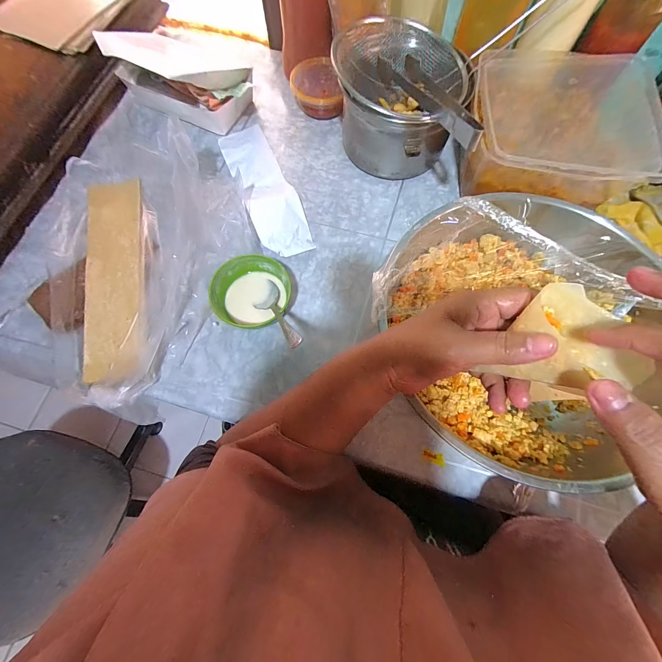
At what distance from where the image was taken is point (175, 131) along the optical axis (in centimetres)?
36.4

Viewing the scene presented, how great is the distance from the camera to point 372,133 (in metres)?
0.403

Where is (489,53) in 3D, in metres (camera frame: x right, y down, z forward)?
(0.205, -0.357, 0.386)

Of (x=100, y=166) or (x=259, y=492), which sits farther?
(x=100, y=166)

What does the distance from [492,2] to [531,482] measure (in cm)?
54.6

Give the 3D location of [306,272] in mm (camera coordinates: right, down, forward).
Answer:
(-33, -79, 405)

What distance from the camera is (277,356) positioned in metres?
0.368

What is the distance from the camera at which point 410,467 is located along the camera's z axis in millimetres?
334

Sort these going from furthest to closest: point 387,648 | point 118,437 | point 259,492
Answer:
point 118,437 → point 259,492 → point 387,648

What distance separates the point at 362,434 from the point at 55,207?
509mm

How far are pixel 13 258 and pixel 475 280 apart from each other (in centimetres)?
62.3

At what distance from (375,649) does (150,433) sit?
3.684ft

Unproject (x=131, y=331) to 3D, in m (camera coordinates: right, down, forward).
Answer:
(-0.231, 0.000, 0.347)

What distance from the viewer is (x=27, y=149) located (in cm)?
38.6

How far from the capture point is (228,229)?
0.405 meters

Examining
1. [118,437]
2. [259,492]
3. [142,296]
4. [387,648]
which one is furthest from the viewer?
[118,437]

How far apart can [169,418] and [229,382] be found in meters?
0.899

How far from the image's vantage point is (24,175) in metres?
0.396

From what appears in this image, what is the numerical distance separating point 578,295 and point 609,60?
42.8 centimetres

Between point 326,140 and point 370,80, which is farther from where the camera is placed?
point 326,140

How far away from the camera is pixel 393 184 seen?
1.484 ft

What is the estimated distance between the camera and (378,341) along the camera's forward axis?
22.2cm

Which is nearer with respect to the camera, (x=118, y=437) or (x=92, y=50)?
(x=92, y=50)
